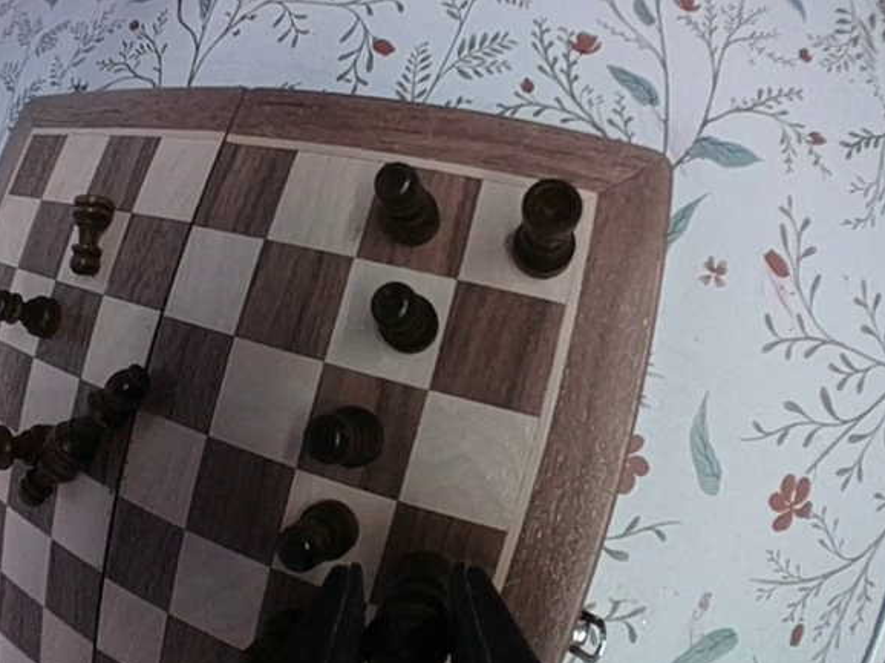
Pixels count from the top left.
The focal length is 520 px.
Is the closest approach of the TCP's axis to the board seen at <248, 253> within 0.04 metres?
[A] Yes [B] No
B
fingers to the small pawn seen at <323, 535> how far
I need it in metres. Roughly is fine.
0.03 metres
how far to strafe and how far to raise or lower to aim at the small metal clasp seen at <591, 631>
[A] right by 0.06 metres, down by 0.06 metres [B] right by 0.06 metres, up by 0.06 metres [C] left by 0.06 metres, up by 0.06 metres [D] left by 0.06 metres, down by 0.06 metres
A
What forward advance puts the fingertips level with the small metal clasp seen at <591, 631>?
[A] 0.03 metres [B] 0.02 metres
B
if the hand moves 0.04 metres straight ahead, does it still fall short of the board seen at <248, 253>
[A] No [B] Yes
B
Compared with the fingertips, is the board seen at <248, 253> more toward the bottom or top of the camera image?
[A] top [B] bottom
A
